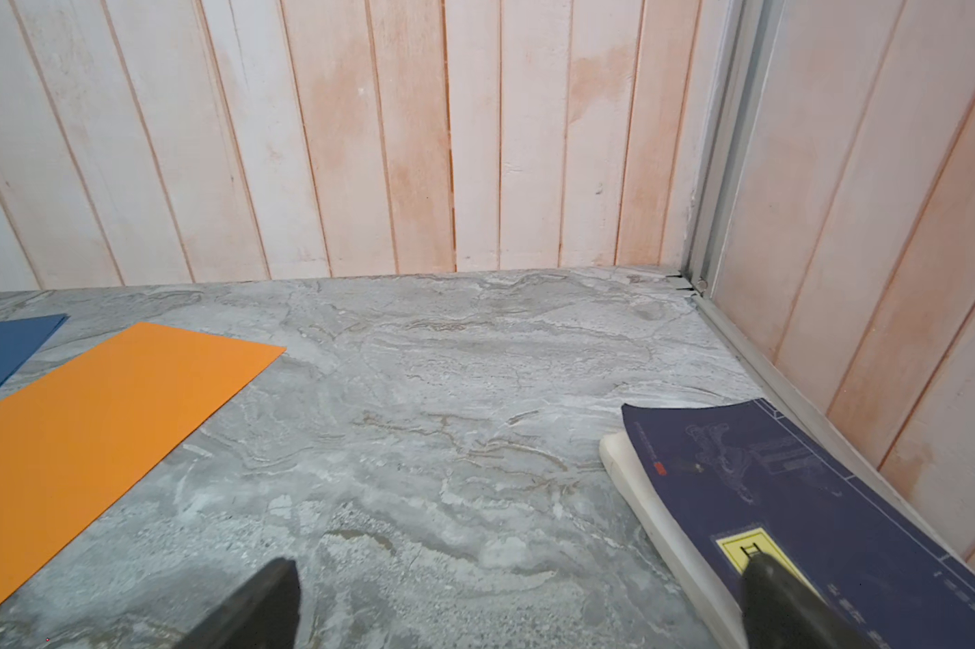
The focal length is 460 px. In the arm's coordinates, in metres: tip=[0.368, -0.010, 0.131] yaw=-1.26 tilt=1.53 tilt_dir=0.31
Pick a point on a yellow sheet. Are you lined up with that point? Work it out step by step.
Yellow sheet: at (9, 483)
Going straight down, the gripper lands: below the picture
Gap right in the picture ≈ -0.298 m
Gap up in the picture ≈ 0.129 m
Picture right, in the arm's axes = (cos(yaw), sin(yaw)) = (cos(-1.26), sin(-1.26)) = (0.306, -0.952)
Picture up, in the arm's axes = (-sin(yaw), cos(yaw)) = (0.952, 0.306)
Move = gap right × picture right + gap up × picture up = -0.298 × (0.306, -0.952) + 0.129 × (0.952, 0.306) = (0.032, 0.323) m
New position = tip + move = (0.368, -0.010) + (0.032, 0.323) = (0.400, 0.313) m
Distance to move = √(0.032² + 0.323²) = 0.325 m
Lined up (within 0.02 m)? 0.325 ≥ 0.02, so no
